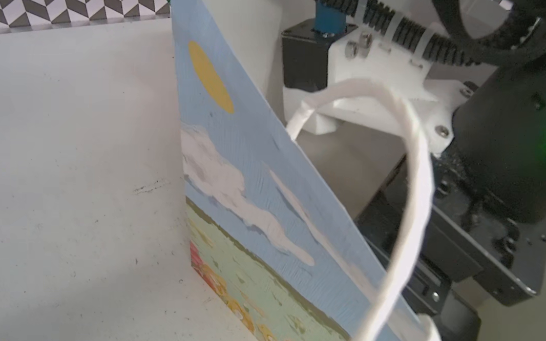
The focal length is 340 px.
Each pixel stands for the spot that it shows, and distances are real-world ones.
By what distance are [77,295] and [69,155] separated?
0.157m

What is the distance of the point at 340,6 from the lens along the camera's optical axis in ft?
0.497

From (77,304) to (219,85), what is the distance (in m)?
0.277

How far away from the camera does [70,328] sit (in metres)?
0.292

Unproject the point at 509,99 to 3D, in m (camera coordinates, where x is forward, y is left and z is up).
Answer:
(0.121, -0.086, 0.024)

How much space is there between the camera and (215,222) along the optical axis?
20.1 cm

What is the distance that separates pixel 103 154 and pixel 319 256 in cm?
35.5

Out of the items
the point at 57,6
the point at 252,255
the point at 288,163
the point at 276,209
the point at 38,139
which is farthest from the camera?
the point at 57,6

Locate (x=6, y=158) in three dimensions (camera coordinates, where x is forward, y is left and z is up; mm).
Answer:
(379, 278, 8)

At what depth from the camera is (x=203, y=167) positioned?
0.565 feet

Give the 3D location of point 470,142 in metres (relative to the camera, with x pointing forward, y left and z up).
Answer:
(0.135, -0.080, 0.010)

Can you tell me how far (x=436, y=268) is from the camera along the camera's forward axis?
0.135m

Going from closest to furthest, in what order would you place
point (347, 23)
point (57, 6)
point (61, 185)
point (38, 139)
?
point (347, 23) < point (61, 185) < point (38, 139) < point (57, 6)

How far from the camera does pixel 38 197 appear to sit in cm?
35.9

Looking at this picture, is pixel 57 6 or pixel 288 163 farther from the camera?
pixel 57 6

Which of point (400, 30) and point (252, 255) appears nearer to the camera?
point (400, 30)

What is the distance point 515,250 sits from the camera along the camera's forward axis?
0.125 metres

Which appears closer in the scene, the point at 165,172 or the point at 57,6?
the point at 165,172

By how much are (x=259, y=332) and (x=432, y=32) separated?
0.800ft

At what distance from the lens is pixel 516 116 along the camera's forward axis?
119 mm

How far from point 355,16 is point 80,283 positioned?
0.313 meters

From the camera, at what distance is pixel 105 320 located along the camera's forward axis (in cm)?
30.1

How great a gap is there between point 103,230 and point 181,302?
0.353ft
